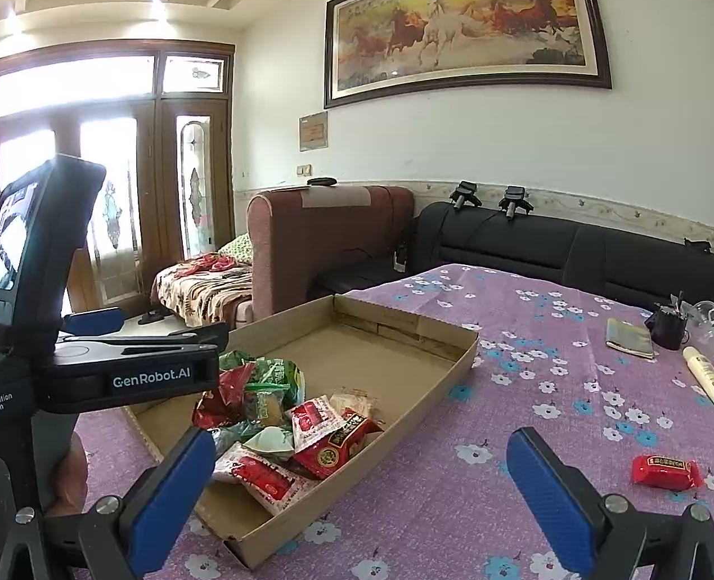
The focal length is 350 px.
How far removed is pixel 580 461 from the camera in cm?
20.6

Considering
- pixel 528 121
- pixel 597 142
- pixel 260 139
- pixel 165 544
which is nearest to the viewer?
pixel 165 544

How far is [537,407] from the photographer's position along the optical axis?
0.279m

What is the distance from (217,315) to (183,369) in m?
1.797

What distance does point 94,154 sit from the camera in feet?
7.132

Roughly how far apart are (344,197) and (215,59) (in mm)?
2732

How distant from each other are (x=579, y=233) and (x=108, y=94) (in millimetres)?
3637

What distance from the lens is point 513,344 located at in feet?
1.307

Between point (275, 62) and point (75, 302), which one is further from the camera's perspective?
point (275, 62)

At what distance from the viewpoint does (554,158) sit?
4.804 feet

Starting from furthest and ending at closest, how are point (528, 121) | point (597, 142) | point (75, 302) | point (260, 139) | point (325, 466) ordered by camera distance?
1. point (260, 139)
2. point (75, 302)
3. point (528, 121)
4. point (597, 142)
5. point (325, 466)

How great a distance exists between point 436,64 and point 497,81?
410mm

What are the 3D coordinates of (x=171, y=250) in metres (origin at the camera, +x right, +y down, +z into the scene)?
(-1.746, -0.416, 2.933)

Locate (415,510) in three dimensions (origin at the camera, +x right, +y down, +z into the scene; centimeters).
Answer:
(3.7, 13.8, 18.3)

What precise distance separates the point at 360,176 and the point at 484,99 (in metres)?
1.011

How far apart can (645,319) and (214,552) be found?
0.696 meters

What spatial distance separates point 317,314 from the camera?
0.444m

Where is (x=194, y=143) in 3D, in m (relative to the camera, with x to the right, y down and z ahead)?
(-1.579, -1.477, 2.926)

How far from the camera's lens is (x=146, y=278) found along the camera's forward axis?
2.763 metres

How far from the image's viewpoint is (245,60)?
2.876m

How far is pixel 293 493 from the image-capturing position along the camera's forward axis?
7.17 inches

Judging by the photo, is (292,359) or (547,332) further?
(547,332)

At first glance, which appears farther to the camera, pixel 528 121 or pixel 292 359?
pixel 528 121
